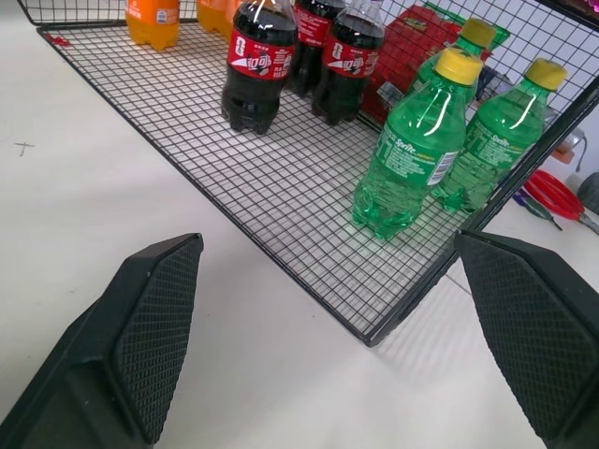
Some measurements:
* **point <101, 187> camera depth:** 11 inches
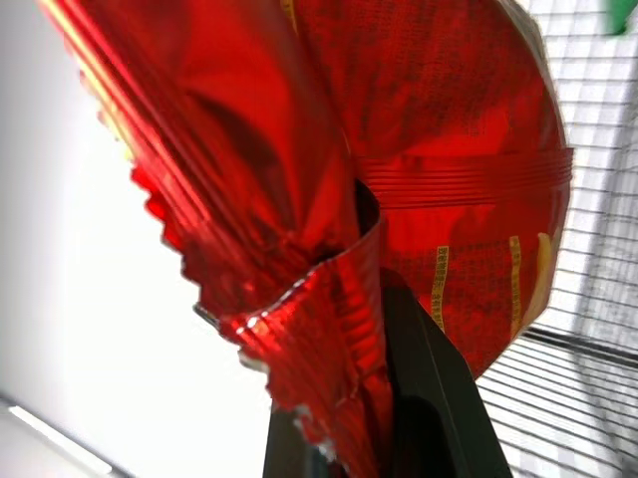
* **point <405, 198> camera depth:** 4 inches
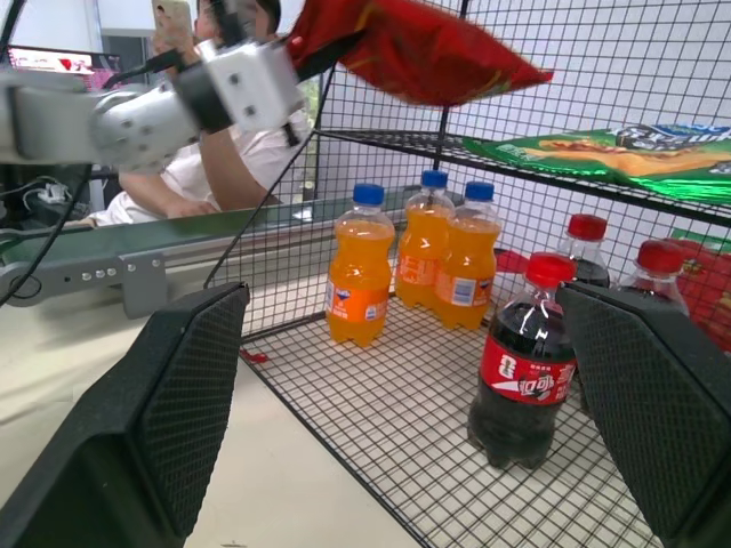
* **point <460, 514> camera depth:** 11 inches
